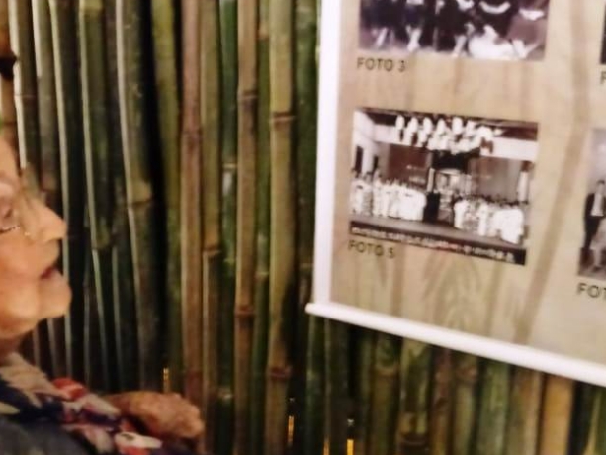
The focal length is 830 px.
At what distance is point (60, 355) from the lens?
1978 mm

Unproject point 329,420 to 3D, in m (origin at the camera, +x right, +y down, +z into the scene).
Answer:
(0.05, 0.38, 1.63)

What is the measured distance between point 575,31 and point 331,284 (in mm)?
598

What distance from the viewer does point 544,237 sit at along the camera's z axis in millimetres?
1286

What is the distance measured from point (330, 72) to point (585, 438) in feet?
2.42

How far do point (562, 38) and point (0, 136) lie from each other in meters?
0.81

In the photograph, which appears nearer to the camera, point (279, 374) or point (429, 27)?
point (429, 27)

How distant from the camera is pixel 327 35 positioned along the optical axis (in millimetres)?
1384

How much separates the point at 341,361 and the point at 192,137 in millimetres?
517

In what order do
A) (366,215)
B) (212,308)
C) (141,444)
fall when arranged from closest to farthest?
(141,444) < (366,215) < (212,308)

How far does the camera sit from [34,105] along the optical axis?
1.80 metres

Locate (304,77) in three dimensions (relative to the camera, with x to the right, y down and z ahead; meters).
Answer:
(0.00, -0.26, 1.47)

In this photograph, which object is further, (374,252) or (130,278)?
(130,278)

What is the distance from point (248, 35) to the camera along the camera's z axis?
4.90 feet

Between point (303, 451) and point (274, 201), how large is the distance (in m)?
0.52

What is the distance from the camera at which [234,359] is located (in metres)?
1.71

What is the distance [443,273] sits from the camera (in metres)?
1.39

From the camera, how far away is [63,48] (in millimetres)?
1691

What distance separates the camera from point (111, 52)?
5.45ft

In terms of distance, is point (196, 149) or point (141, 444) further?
point (196, 149)

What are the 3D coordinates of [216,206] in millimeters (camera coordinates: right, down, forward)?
(-170, -42, 1634)

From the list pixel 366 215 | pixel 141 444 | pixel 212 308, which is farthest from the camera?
pixel 212 308
